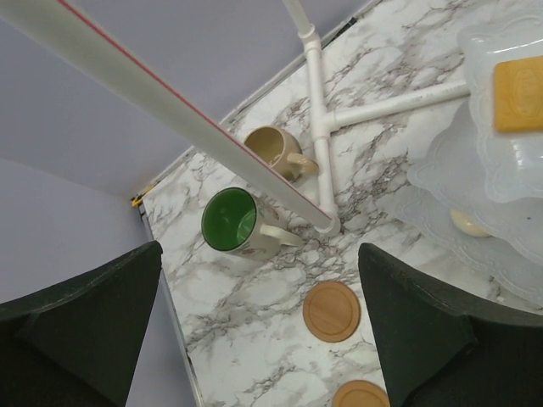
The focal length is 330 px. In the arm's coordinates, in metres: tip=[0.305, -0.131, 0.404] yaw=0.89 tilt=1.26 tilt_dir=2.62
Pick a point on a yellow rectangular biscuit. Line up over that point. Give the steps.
Yellow rectangular biscuit: pixel (517, 78)
Going straight down, the gripper lands at: (388, 304)
Offset right in the image ≈ 0.144 m
Offset up in the image ≈ 0.136 m
Image right, in the arm's axes = (cos(yaw), sin(yaw)) = (cos(0.89), sin(0.89)) = (0.629, 0.777)
Image up, in the arm's axes = (-sin(yaw), cos(yaw)) = (-0.777, 0.629)
Move = offset right × image right + offset up × image up = 0.144 × (0.629, 0.777) + 0.136 × (-0.777, 0.629) = (-0.015, 0.197) m
New position = tip + move = (0.305, -0.131) + (-0.015, 0.197) = (0.290, 0.066) m
Distance to move = √((-0.015)² + 0.197²) = 0.198 m
Lined up before the move (within 0.02 m)? 0.198 ≥ 0.02, so no
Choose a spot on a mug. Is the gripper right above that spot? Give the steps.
Mug: pixel (242, 226)
Going straight down, the gripper lands at: (388, 304)
Offset right in the image ≈ -0.224 m
Offset up in the image ≈ 0.134 m
Image right, in the arm's axes = (cos(yaw), sin(yaw)) = (cos(0.89), sin(0.89)) = (0.629, 0.777)
Image up, in the arm's axes = (-sin(yaw), cos(yaw)) = (-0.777, 0.629)
Move = offset right × image right + offset up × image up = -0.224 × (0.629, 0.777) + 0.134 × (-0.777, 0.629) = (-0.245, -0.090) m
New position = tip + move = (0.305, -0.131) + (-0.245, -0.090) = (0.060, -0.221) m
Distance to move = √((-0.245)² + (-0.090)²) = 0.261 m
Lined up (within 0.02 m)? 0.261 ≥ 0.02, so no
